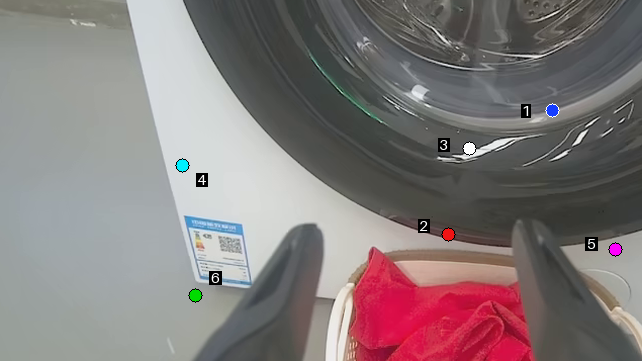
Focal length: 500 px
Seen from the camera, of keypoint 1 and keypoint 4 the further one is keypoint 4.
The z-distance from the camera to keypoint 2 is 47.0 cm.
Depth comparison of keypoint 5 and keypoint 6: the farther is keypoint 6.
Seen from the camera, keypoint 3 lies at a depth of 43.2 cm.
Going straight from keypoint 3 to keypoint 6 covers 45.4 cm.
